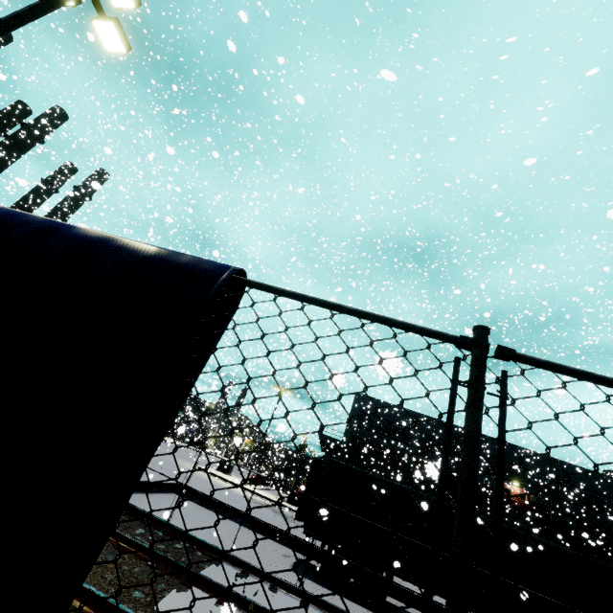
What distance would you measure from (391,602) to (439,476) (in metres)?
16.0

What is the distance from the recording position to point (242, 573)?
23.2 ft

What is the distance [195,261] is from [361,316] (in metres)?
0.86

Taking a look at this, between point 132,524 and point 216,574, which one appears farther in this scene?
point 132,524

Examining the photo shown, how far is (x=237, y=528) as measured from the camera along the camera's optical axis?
1377cm

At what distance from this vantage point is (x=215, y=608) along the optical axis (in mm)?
5137

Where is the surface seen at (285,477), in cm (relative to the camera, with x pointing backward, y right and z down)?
(-4506, -303, 2514)

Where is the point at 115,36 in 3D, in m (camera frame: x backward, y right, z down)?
(-7.62, -4.75, -6.70)

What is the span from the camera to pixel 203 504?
15.9 m

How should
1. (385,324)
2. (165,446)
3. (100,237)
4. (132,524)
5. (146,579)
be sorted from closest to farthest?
(385,324) → (100,237) → (146,579) → (132,524) → (165,446)

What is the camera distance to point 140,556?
580 centimetres

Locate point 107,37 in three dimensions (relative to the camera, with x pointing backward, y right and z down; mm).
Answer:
(-7707, -4998, -6756)

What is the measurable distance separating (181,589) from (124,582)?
0.94m

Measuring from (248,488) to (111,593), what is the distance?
26.3m

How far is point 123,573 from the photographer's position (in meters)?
5.22

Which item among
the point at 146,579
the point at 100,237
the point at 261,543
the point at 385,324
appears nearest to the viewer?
the point at 385,324

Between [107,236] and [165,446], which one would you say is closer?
[107,236]

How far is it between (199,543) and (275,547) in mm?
7363

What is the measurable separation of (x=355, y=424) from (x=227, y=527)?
27.0 metres

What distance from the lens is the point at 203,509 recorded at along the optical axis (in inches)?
582

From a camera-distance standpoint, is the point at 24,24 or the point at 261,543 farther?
the point at 261,543

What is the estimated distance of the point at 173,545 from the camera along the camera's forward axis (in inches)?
284

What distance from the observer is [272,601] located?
641 centimetres
